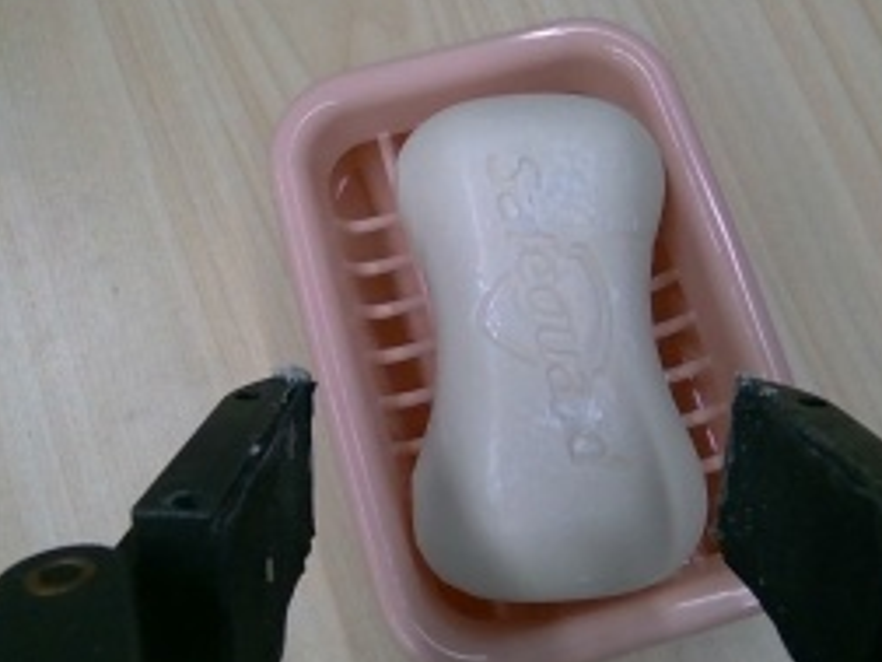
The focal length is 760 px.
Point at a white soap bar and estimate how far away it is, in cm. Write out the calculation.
Pixel: (547, 352)
Endpoints: (538, 97), (564, 601)
Apparent span = sqrt((564 - 538)^2 + (601 - 97)^2) = 505 px
Real span ≈ 8.8 cm
Distance from the camera = focal length * real span / apparent span = 760 * 8.8 / 505 = 13.2 cm
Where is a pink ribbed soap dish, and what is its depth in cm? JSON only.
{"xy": [320, 162], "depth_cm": 15.2}
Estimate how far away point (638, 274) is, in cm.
13.2
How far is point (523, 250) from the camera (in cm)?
12.9
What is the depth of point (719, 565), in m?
0.14
